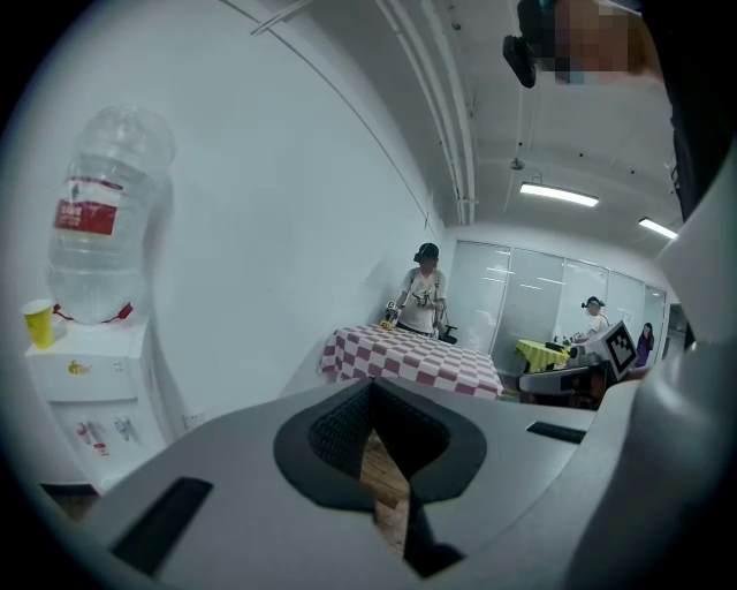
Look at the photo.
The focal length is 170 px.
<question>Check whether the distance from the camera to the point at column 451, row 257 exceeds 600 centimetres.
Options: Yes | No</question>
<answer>No</answer>
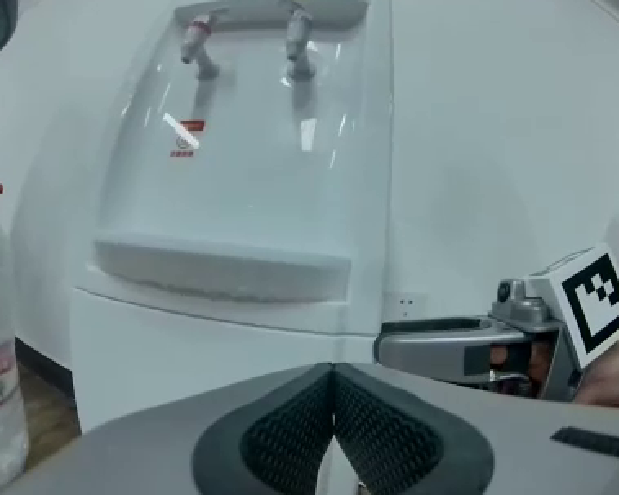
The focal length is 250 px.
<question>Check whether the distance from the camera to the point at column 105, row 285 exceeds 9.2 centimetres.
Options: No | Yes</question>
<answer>Yes</answer>
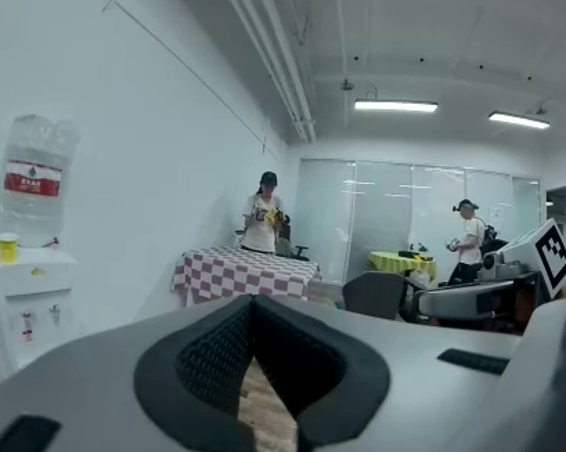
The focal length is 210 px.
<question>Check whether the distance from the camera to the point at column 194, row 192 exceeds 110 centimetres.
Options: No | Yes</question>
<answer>Yes</answer>
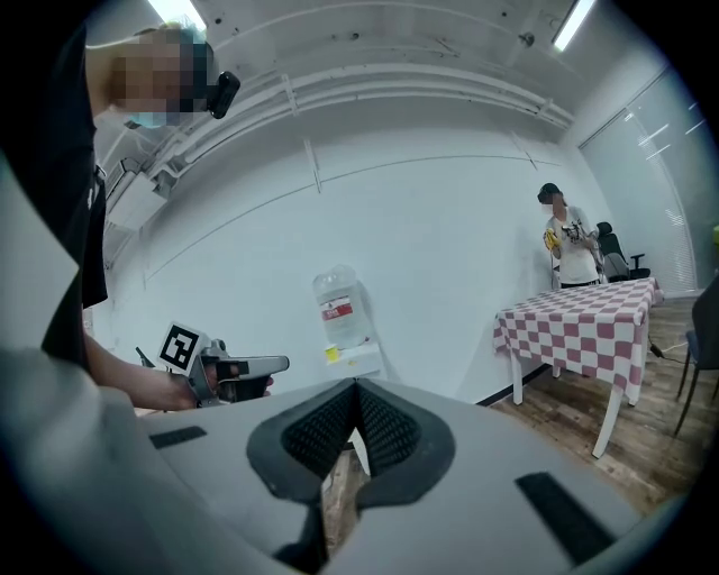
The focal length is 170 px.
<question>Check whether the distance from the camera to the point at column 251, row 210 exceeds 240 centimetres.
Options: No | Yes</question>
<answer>No</answer>
